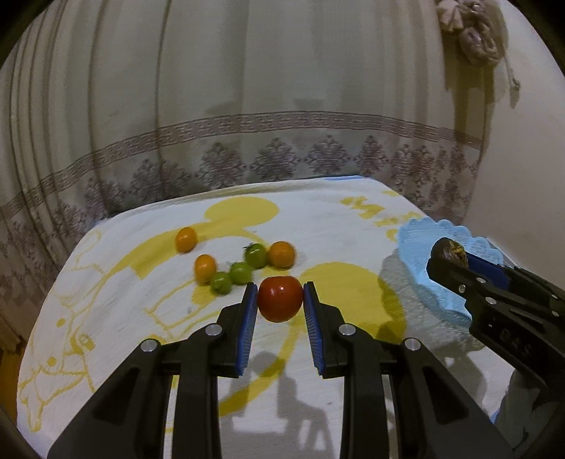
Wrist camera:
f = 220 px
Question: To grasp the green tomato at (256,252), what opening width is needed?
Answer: ~3.2 centimeters

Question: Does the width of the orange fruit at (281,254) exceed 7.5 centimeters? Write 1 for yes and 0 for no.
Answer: 0

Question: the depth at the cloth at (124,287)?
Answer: ~25.9 centimeters

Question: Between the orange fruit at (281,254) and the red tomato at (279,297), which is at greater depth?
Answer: the orange fruit

